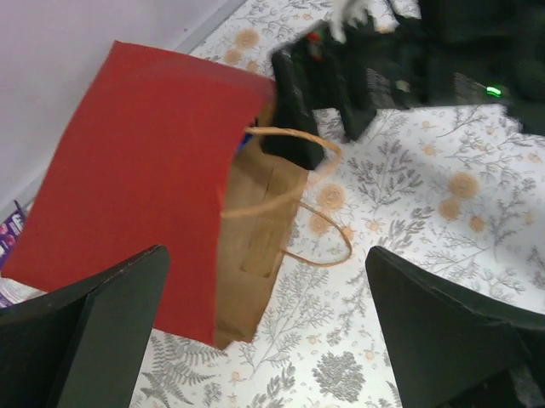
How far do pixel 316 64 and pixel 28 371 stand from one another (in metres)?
0.25

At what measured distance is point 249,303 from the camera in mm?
435

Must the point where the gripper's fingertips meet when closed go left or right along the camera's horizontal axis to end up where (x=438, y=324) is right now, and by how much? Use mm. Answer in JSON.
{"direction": "right", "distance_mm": 47}

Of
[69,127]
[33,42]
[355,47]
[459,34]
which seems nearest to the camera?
[459,34]

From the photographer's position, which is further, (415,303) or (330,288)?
(330,288)

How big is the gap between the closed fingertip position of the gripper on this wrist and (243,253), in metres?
0.31

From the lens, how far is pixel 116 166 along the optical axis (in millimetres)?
330

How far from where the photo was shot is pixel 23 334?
0.06 metres

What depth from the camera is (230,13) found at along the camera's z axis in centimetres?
56.4

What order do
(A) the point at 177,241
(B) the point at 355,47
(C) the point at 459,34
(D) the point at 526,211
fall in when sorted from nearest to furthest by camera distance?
1. (C) the point at 459,34
2. (B) the point at 355,47
3. (A) the point at 177,241
4. (D) the point at 526,211

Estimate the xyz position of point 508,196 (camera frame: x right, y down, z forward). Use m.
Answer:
(0.320, -0.016, 0.448)

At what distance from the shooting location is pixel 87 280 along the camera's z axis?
0.10 m

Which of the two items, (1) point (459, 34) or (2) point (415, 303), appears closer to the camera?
(2) point (415, 303)

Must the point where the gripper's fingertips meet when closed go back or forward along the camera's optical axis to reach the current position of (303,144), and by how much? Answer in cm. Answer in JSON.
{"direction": "forward", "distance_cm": 12.6}

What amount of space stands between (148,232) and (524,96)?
0.977 ft

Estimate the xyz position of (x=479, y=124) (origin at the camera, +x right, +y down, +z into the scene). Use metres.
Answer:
(0.297, -0.122, 0.477)

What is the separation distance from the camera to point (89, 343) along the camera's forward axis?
0.09 metres

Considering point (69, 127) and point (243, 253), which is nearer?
point (69, 127)

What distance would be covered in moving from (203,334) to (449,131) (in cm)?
43.0

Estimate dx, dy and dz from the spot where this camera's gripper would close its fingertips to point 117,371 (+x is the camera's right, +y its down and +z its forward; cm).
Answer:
(-4.4, 3.2, -4.8)

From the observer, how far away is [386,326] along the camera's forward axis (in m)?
0.12

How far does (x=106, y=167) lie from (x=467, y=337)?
0.34 meters

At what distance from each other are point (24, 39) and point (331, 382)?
549mm

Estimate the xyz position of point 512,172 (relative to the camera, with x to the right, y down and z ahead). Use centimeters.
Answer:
(33.1, -5.1, 45.6)

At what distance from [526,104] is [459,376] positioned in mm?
176

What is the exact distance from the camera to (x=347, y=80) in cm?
25.3

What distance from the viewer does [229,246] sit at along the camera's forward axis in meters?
0.46
